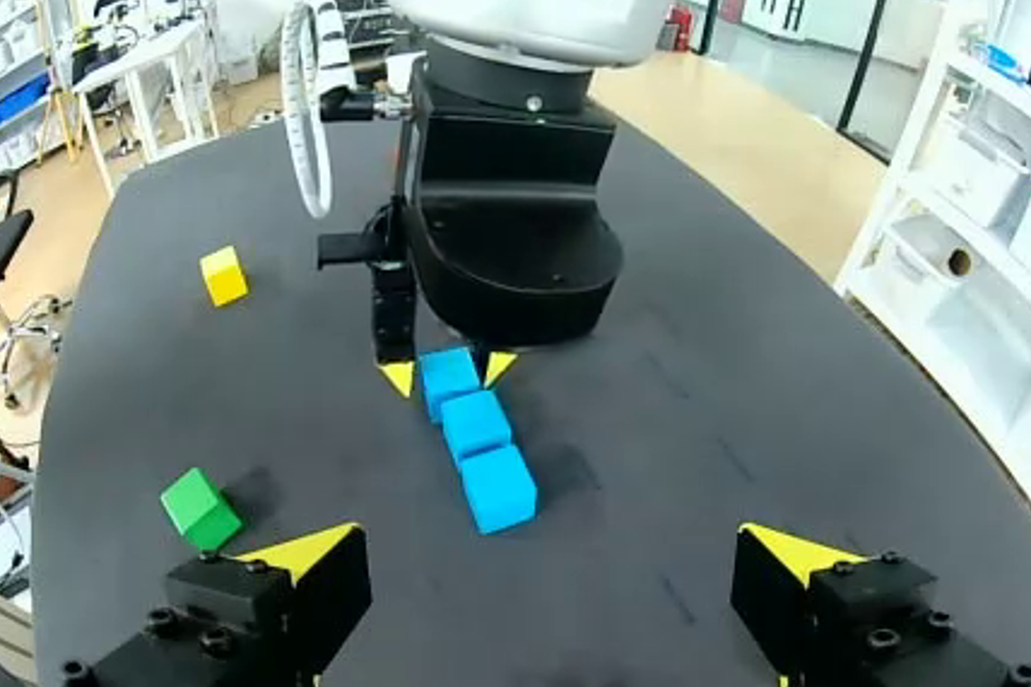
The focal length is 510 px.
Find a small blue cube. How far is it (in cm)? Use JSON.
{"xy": [497, 480], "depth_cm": 23.8}
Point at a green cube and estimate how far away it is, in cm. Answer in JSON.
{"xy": [198, 509], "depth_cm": 20.1}
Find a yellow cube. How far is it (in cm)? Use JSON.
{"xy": [220, 268], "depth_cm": 32.2}
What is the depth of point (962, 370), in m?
1.185
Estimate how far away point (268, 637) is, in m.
0.060
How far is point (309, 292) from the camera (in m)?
0.354
